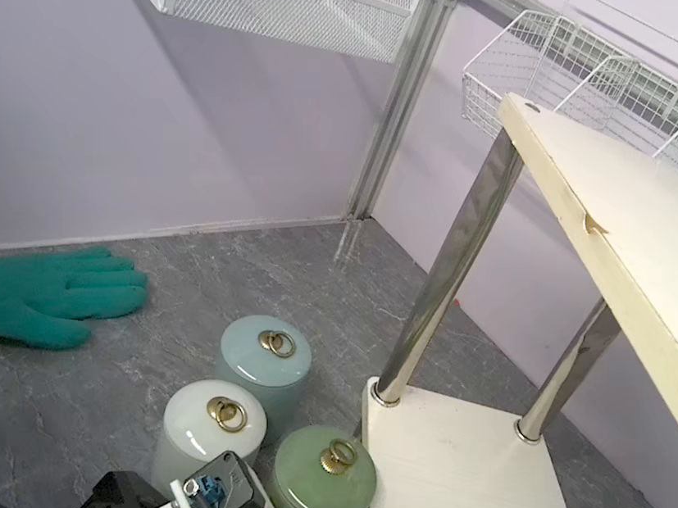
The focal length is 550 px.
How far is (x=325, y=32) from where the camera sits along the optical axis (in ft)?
1.889

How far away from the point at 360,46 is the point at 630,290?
1.557ft

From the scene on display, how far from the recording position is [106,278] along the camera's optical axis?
0.591 metres

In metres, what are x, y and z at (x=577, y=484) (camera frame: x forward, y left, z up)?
(0.612, -0.286, -0.256)

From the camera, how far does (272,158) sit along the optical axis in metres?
0.801

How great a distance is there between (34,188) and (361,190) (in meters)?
0.463

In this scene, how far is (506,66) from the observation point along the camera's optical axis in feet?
2.449

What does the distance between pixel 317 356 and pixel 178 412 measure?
24.2 cm

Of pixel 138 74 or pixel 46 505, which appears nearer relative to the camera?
pixel 46 505

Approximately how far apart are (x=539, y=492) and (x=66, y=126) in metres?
0.595

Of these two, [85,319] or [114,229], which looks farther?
[114,229]

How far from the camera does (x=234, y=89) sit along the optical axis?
71.4 centimetres

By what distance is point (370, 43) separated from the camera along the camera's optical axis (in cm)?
61.7

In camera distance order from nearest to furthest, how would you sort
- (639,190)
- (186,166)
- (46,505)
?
(639,190) → (46,505) → (186,166)

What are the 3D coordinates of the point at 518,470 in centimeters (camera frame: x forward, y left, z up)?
(50.8, -17.7, -19.7)

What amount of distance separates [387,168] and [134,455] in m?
0.577

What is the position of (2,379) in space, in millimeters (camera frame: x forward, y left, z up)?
(493, 277, -100)

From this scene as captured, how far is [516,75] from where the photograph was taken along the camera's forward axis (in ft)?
2.414

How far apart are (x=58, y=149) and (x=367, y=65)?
40.9 cm

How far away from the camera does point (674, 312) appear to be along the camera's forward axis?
0.193 m

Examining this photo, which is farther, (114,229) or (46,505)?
(114,229)

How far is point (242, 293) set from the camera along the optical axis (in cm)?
68.3

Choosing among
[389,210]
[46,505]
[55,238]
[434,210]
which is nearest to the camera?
[46,505]
